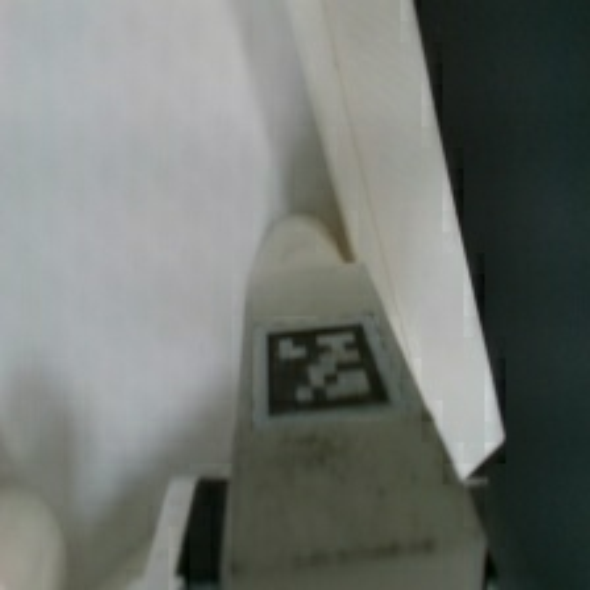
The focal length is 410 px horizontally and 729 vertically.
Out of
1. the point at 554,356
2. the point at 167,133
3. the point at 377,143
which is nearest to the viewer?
the point at 377,143

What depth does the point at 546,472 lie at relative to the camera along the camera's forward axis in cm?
16.3

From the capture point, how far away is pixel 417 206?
113mm

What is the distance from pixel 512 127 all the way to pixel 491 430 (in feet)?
0.189

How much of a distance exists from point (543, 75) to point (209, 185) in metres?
0.112

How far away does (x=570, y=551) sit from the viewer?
0.170 meters

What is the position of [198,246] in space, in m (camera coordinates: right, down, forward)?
(-0.033, -0.008, 0.136)

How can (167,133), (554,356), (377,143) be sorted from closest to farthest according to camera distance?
1. (377,143)
2. (167,133)
3. (554,356)

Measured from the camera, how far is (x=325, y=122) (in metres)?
0.108

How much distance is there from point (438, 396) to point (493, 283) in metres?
0.042

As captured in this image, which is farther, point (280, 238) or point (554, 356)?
point (554, 356)

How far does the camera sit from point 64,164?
0.129 m

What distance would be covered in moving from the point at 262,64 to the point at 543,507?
144mm

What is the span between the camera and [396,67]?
0.349 feet

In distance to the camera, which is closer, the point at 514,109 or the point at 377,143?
the point at 377,143

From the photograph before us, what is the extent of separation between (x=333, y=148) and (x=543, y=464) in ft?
0.386

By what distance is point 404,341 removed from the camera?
0.119 meters

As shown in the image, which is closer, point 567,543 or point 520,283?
point 520,283

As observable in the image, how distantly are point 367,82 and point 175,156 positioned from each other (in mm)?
62

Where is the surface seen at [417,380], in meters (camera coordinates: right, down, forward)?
(0.035, 0.015, 0.122)

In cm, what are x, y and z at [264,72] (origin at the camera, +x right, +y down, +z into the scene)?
(-1.1, -3.8, 12.9)

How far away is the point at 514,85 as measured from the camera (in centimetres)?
13.7

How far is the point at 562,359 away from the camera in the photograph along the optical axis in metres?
0.156
